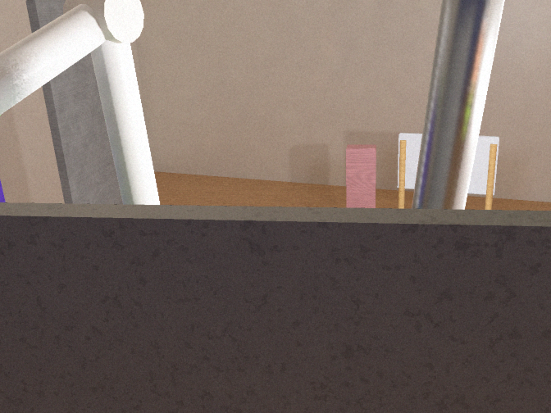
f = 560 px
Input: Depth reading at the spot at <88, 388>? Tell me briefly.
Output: Depth: 32.8 centimeters.
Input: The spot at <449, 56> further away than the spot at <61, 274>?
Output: Yep.
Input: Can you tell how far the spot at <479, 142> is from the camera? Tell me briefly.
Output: Its depth is about 237.9 centimeters.
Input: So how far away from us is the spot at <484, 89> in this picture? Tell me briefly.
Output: 67.6 centimeters or so.
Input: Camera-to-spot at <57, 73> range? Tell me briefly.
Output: Its depth is about 84.9 centimeters.
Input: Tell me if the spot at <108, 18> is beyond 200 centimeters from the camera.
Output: Nope.
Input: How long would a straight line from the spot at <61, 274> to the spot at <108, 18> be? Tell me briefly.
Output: They're about 68.5 centimeters apart.
